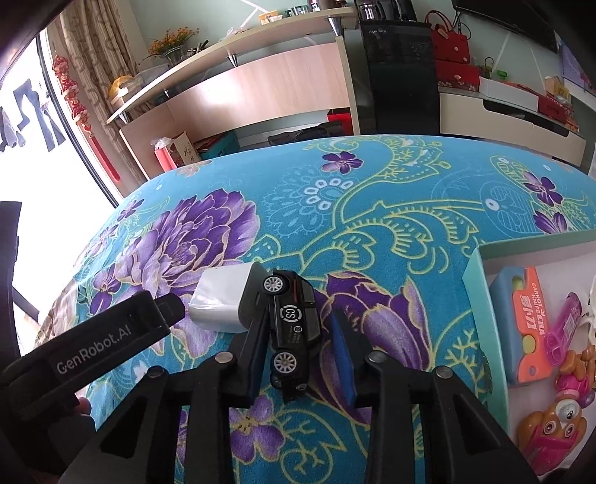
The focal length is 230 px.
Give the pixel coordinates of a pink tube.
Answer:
[563, 324]

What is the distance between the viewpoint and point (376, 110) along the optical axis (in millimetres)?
884

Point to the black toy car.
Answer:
[294,328]

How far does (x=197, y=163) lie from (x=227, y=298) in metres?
0.34

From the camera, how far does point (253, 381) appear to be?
0.07 m

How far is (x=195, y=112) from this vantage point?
1194 millimetres

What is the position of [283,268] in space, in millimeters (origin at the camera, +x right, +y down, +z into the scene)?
(-9, 9, 161)

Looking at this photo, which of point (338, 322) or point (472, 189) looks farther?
point (472, 189)

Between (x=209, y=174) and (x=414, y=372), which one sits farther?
(x=209, y=174)

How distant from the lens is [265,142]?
1479 millimetres

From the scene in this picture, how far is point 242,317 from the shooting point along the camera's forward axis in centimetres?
11.8

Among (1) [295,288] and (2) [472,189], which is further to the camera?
(2) [472,189]

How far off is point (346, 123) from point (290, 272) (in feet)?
4.17

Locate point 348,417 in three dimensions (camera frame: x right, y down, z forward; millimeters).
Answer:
(26, 81, 92)

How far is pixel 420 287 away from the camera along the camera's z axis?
12.6cm

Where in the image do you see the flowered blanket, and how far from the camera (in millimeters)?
(373, 209), 173 millimeters

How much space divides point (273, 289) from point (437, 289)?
0.328 ft

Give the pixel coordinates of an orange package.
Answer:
(529, 324)

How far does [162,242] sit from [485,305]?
28.9 cm

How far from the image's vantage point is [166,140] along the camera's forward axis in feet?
3.41

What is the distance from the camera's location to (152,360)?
133 mm

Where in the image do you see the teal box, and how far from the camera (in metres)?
(475, 283), 0.097 metres

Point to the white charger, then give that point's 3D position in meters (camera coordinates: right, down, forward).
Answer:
(220, 302), at (-0.044, 0.026, 0.124)
